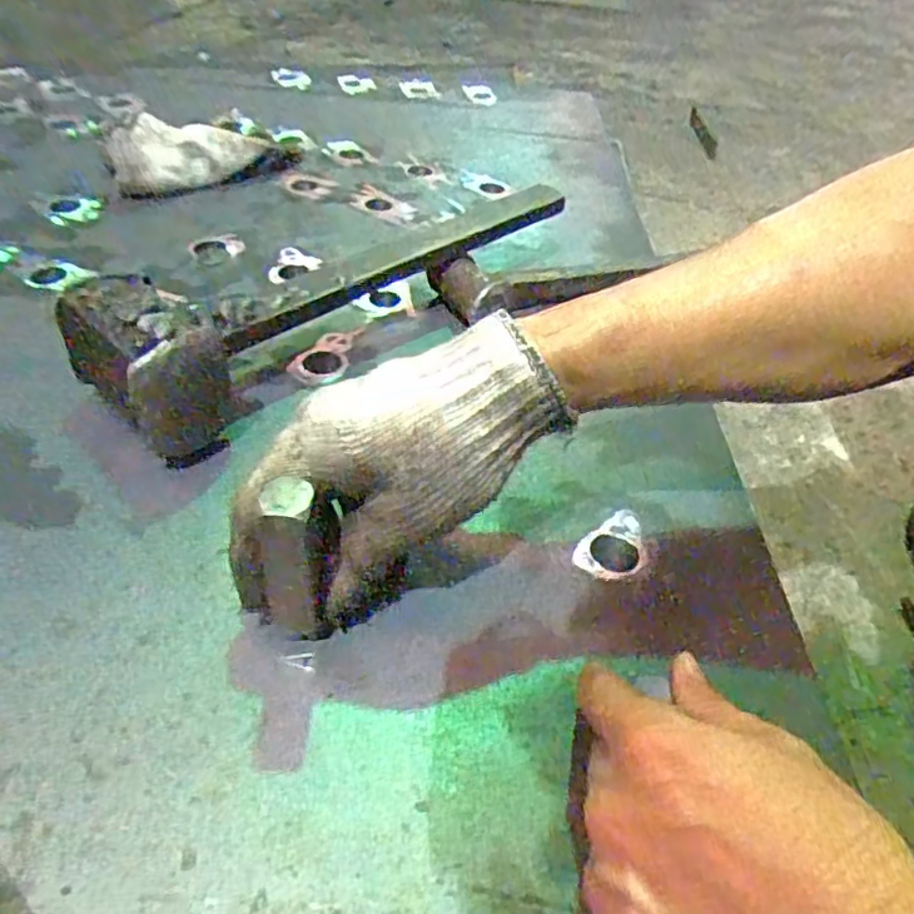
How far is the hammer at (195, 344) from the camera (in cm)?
46.9
